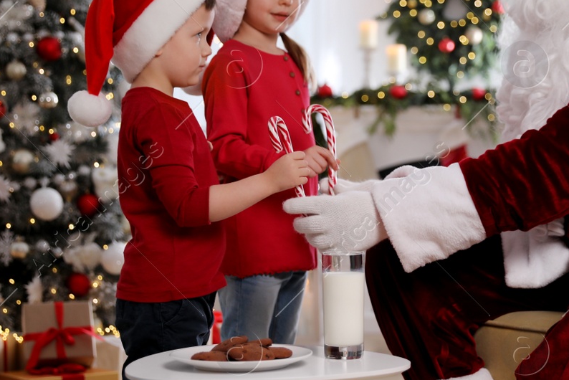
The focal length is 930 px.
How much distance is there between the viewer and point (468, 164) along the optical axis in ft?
5.37

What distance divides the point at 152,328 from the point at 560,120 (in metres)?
0.82

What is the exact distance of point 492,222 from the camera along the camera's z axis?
160cm

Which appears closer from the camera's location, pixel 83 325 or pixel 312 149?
pixel 312 149

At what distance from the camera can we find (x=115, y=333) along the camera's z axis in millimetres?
3578

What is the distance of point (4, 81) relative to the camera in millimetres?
3554

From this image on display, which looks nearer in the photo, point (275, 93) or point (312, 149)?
point (312, 149)

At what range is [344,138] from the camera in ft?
16.8

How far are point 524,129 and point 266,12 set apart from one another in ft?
2.00

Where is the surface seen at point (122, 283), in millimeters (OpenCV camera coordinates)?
(-288, 169, 1704)

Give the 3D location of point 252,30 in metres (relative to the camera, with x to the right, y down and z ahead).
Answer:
(-0.07, -0.35, 2.06)

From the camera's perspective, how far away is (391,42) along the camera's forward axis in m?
5.64

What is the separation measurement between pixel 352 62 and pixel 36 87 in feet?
8.32

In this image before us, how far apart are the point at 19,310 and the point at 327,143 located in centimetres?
222

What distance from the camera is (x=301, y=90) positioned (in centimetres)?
211

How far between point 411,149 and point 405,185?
11.7ft

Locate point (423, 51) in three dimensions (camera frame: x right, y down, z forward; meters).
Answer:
(0.83, -0.82, 5.49)

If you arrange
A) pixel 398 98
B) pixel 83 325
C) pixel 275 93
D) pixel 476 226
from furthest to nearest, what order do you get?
pixel 398 98 > pixel 83 325 > pixel 275 93 > pixel 476 226

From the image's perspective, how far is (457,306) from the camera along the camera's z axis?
174 centimetres

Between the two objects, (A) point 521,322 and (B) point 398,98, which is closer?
(A) point 521,322

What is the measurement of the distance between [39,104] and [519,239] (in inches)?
89.3

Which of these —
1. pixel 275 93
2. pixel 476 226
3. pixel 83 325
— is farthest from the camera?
pixel 83 325

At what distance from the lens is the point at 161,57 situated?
177cm
